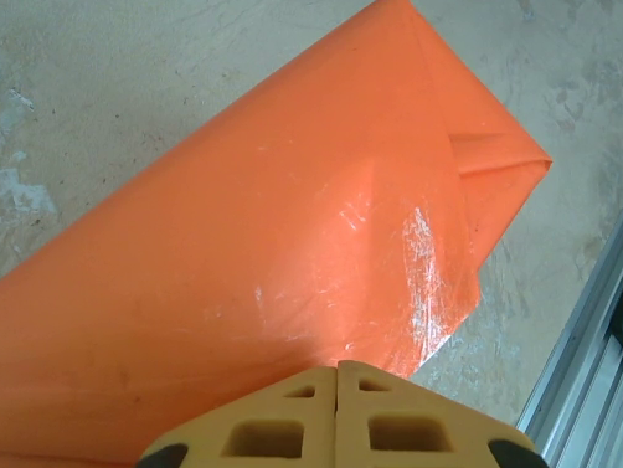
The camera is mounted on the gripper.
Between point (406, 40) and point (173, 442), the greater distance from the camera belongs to point (406, 40).
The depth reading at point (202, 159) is nine centimetres.
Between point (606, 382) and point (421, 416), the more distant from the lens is point (606, 382).
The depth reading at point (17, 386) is eight centimetres.
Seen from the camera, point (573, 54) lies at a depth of forty-three centimetres.
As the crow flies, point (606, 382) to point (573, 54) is twenty-nine centimetres.
